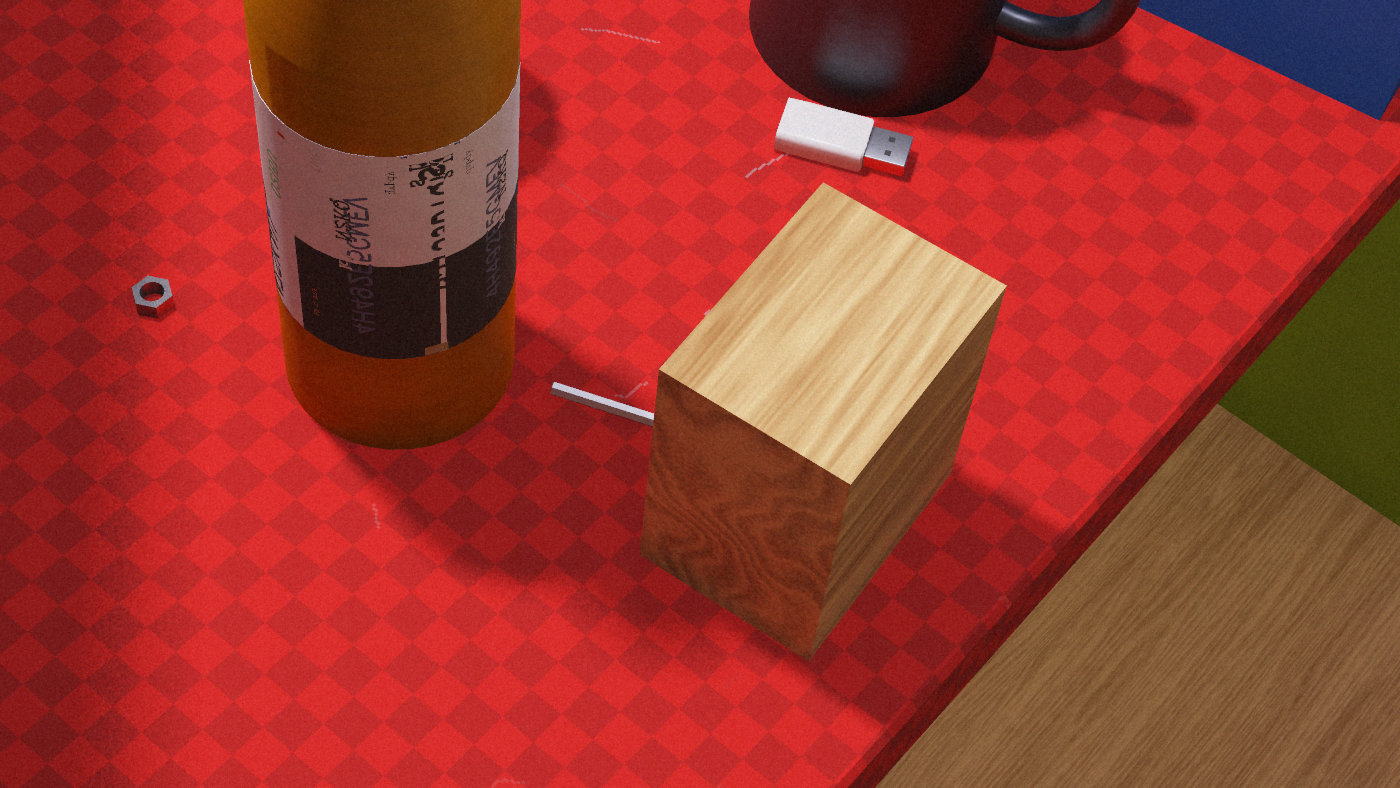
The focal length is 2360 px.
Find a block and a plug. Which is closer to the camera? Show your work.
Block: at (814, 417), depth ≈ 52.4 cm
Plug: at (840, 138), depth ≈ 66.8 cm
Depths: 52.4 < 66.8
Answer: block
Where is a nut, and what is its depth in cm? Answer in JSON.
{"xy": [152, 288], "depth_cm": 62.7}
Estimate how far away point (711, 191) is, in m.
0.66
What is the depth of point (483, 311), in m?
0.58
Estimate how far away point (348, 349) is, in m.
0.57
